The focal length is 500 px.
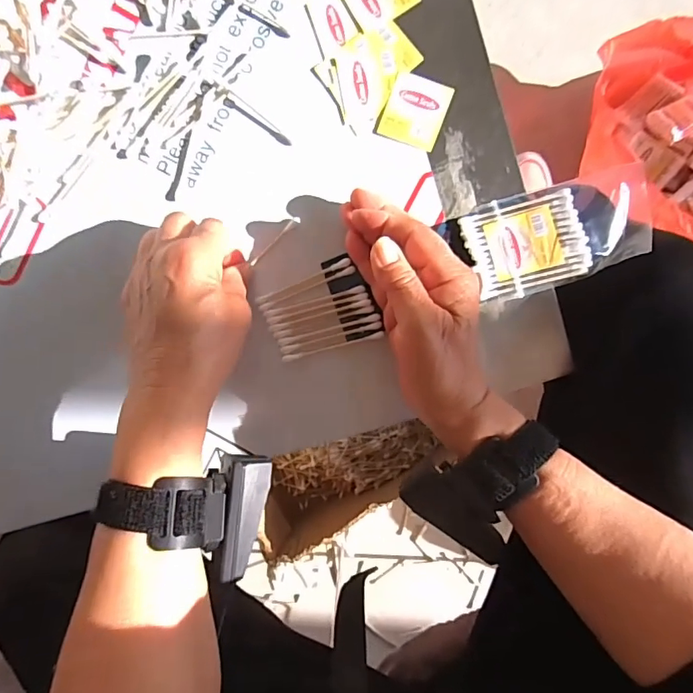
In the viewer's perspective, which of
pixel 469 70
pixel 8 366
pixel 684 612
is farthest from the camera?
pixel 8 366

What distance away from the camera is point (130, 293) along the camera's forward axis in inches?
11.51

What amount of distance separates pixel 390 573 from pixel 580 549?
628 millimetres

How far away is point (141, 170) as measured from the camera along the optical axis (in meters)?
0.344

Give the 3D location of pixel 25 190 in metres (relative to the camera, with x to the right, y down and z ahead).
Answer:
(-0.228, -0.111, 0.343)

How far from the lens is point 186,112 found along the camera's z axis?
1.116 ft

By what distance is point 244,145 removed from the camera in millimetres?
343

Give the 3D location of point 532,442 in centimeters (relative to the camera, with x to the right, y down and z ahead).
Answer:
(10.3, 5.3, 27.8)

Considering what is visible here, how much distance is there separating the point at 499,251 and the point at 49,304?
13.09 inches

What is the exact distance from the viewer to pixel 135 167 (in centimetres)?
34.4

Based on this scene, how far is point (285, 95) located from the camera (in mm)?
338

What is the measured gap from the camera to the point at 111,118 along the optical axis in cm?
34.1

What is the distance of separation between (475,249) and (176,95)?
0.234 meters

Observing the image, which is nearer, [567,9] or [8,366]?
[8,366]

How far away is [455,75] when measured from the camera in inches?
13.11

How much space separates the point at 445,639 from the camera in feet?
1.314

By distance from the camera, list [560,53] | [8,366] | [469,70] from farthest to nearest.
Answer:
[560,53] > [8,366] > [469,70]

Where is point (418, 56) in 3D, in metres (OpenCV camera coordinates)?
(0.048, -0.195, 0.333)

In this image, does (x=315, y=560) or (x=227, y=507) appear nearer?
(x=227, y=507)

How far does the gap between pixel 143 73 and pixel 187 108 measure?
3.9 cm

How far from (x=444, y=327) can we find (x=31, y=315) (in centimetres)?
30.6

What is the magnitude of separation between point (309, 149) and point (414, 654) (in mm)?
397

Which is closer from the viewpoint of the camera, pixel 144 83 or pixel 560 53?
pixel 144 83
